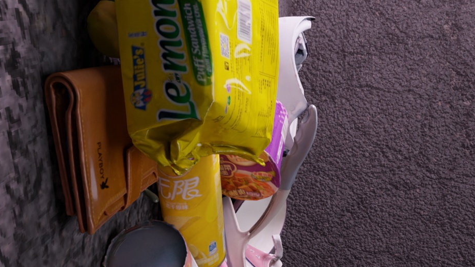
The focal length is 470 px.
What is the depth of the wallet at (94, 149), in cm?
35.9
